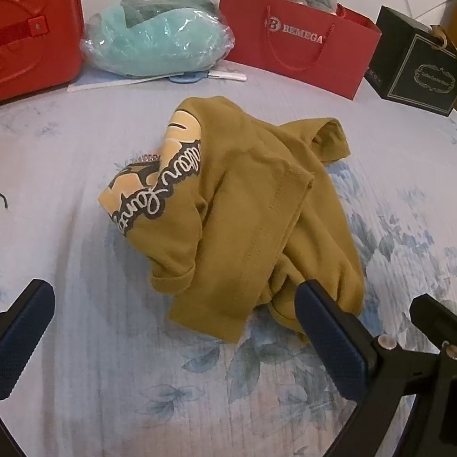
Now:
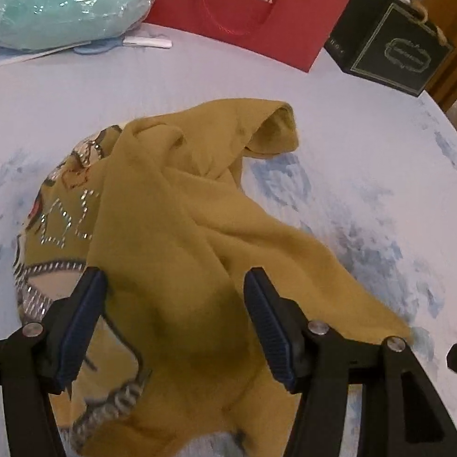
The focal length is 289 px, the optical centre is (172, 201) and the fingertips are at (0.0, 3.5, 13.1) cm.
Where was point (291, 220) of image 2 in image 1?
[346, 209]
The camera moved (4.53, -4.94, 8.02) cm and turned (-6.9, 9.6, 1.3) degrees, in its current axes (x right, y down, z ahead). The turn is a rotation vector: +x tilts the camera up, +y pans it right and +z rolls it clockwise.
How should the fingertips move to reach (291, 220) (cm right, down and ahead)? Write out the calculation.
In image 1: (346, 209)
Lens distortion: noticeable, but triangulation still works here
Corrected for the turn = (346, 209) rotated by (6.9, -9.6, -1.3) degrees = (286, 172)
Parallax in y = 172 - 220 = -48 px
Pixels from centre = 172 - 201 = -29 px
Depth = (focal length · move down - pixels from centre · move ahead) / parallax = (289 · (-4.94) - (-29) · 8.02) / (-48) = (-1427.66 - (-232.58)) / (-48) = -1195.08 / (-48) = 24.9 cm
Right of the camera ≈ 11.0 cm
Down from the camera ≈ 1.8 cm
Offset = (right, down, depth) - fingertips = (11.0, 1.8, 24.9) - (0.0, 3.5, 13.1) = (11.0, -1.7, 11.8) cm
Between the fingers? no
